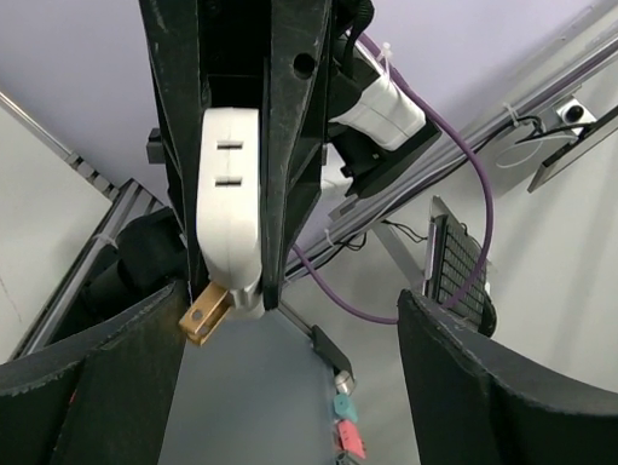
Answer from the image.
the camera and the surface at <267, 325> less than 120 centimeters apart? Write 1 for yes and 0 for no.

1

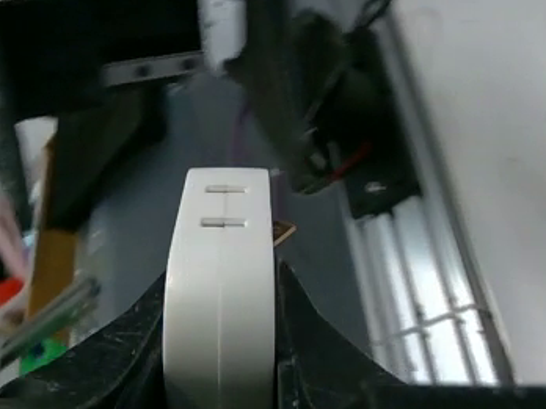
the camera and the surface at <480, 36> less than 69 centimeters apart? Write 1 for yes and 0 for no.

1

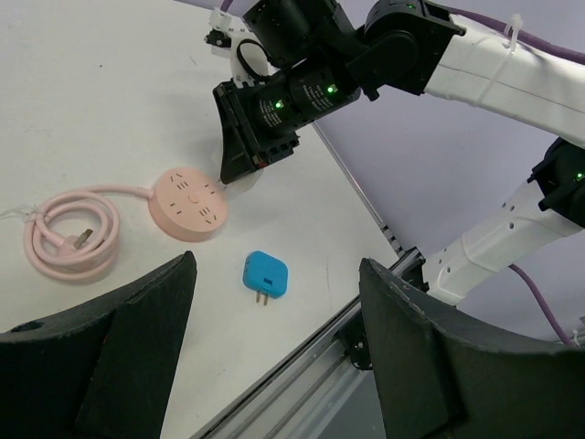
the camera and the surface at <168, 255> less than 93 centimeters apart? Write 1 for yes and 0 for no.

1

